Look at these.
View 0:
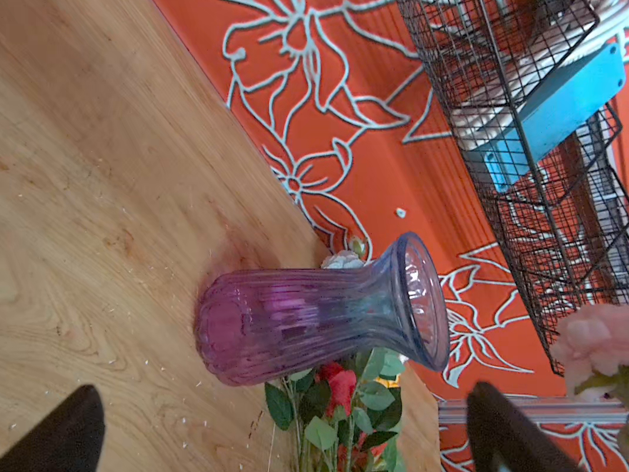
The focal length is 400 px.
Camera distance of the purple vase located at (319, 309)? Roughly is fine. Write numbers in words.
three hundred forty-five millimetres
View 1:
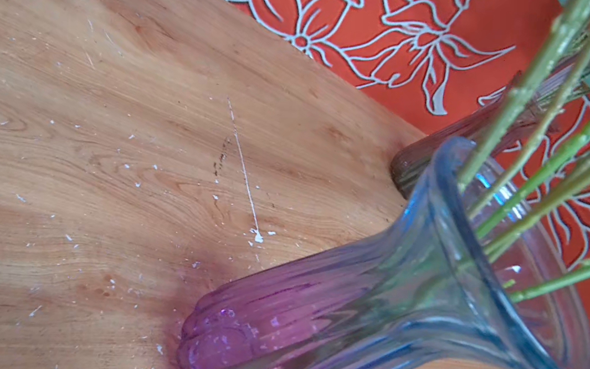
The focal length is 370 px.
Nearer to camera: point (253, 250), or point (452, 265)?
point (452, 265)
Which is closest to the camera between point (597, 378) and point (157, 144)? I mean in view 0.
point (597, 378)
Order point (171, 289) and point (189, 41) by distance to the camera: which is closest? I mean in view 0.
point (171, 289)
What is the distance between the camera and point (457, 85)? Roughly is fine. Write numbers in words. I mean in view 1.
eight hundred thirty-five millimetres
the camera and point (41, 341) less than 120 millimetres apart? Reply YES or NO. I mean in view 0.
NO
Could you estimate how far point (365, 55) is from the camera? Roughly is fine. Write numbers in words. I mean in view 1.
seven hundred thirty-two millimetres
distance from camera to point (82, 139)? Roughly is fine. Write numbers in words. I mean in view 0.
three hundred twenty-eight millimetres
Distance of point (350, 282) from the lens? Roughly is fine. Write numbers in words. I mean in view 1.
one hundred eighty-seven millimetres
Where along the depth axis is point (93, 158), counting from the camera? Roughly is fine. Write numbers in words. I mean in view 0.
three hundred thirty-three millimetres
